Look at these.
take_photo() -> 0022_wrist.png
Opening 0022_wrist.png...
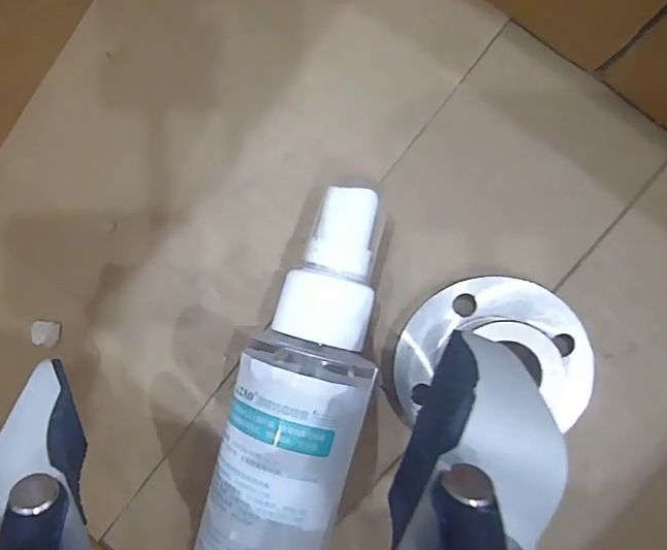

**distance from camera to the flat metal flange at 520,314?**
15.9 cm.

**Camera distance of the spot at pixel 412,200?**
17.1 cm.

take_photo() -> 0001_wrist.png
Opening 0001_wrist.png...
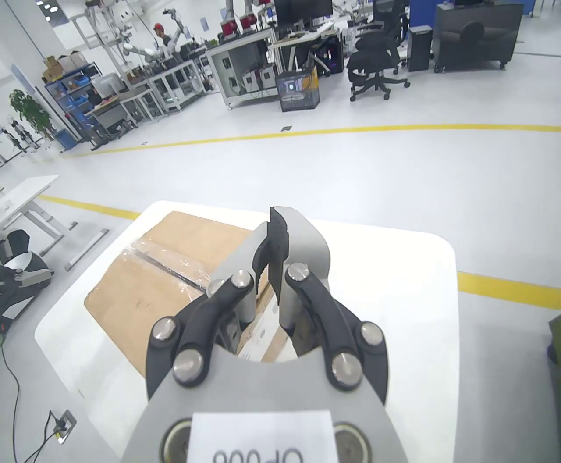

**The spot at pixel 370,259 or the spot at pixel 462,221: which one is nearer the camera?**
The spot at pixel 370,259.

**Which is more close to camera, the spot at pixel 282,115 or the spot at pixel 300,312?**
The spot at pixel 300,312.

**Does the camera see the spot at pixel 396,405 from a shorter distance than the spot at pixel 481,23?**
Yes.

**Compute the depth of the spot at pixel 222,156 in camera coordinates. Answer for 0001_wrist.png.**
240.7 cm.

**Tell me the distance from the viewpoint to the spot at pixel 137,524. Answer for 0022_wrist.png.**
16.2 cm.

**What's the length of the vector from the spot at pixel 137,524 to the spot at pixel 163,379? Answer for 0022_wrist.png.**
5.6 cm.

